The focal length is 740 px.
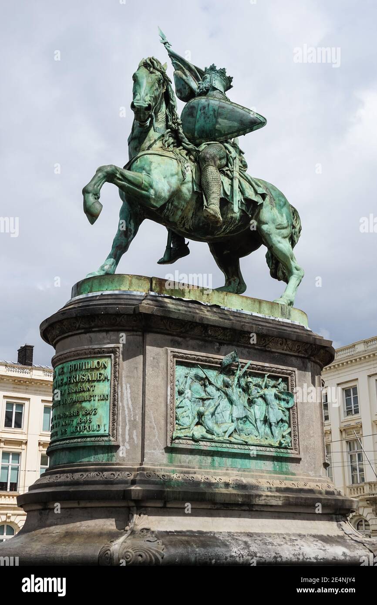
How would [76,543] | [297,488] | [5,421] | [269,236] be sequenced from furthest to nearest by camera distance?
[5,421]
[269,236]
[297,488]
[76,543]

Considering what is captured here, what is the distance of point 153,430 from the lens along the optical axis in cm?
1033

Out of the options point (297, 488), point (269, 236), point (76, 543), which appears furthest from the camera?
point (269, 236)

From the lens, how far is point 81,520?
32.1 feet

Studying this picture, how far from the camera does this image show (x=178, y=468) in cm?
1025

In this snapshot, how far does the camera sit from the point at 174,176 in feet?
40.2

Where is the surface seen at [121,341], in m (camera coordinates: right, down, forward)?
(-0.97, 0.56, 10.66)

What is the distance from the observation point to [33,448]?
46156 mm

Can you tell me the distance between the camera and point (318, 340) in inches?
495

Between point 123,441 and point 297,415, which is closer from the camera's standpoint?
point 123,441

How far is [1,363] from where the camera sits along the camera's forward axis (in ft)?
152

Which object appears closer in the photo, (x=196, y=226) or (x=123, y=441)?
(x=123, y=441)

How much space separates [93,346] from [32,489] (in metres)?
2.24

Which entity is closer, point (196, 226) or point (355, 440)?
point (196, 226)

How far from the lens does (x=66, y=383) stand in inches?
429

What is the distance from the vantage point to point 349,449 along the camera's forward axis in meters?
47.0

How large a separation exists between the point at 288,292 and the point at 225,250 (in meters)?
1.61

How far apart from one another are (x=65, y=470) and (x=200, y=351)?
266 cm

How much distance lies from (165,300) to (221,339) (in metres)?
1.16

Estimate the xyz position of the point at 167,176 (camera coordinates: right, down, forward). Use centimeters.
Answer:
(-34, -208, 1213)

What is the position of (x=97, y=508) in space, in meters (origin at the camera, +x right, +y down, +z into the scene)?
(-1.21, 2.73, 9.74)

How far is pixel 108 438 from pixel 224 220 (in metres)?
4.60

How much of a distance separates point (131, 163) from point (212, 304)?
2767 millimetres
